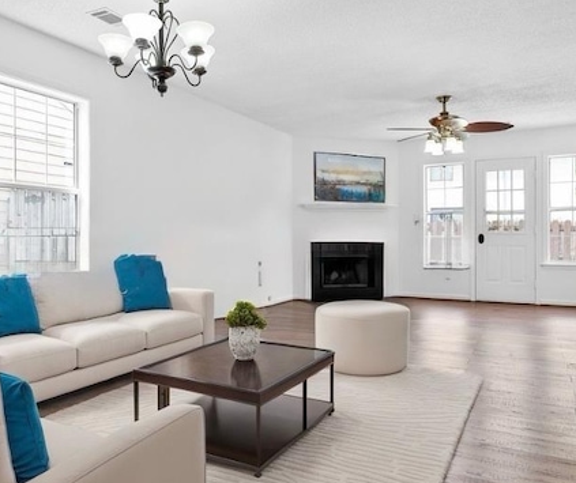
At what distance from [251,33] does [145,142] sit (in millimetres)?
1714

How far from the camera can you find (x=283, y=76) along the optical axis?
18.2 ft

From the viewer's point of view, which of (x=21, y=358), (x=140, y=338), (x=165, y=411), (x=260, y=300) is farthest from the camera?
(x=260, y=300)

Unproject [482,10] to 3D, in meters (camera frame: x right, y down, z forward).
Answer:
(1.42, -1.71, 4.00)

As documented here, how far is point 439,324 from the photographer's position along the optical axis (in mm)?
6505

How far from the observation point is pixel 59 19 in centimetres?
391

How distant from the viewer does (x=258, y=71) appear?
17.5ft

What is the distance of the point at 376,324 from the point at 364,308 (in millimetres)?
316

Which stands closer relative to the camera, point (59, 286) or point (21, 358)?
point (21, 358)

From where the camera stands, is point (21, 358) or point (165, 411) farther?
point (21, 358)

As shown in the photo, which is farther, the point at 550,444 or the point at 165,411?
the point at 550,444

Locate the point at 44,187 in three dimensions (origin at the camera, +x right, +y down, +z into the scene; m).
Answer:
(-2.13, -0.48, 4.35)

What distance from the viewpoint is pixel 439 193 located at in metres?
9.16

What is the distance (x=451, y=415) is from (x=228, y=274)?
4036 mm

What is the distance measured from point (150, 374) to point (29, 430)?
1413mm

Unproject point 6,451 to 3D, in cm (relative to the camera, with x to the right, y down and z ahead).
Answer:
(-62, 46, 107)

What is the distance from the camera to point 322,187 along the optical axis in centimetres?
880

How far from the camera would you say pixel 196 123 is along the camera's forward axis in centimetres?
616

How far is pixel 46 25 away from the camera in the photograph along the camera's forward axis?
4006mm

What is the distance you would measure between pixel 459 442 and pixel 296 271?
5.86 meters

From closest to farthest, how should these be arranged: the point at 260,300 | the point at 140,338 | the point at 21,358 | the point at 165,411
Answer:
the point at 165,411 → the point at 21,358 → the point at 140,338 → the point at 260,300

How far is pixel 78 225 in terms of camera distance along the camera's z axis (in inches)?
185

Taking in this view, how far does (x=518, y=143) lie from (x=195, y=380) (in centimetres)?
760
